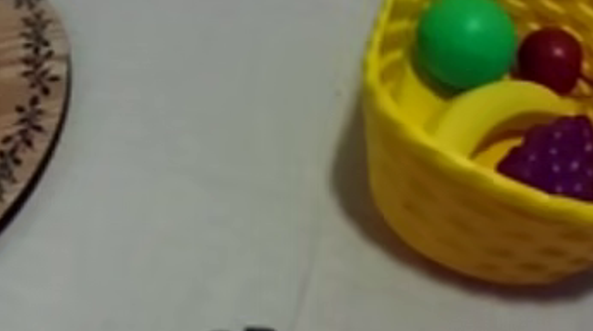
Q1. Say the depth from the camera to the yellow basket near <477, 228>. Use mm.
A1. Approx. 294 millimetres.

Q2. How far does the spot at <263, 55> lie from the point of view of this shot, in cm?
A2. Approx. 42.5 centimetres.

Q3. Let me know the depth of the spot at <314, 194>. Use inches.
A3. Approx. 14.6 inches.

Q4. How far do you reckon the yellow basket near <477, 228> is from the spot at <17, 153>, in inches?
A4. Approx. 9.7 inches.

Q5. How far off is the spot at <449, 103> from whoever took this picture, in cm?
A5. Approx. 38.6 centimetres.

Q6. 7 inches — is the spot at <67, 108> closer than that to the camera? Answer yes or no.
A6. No.

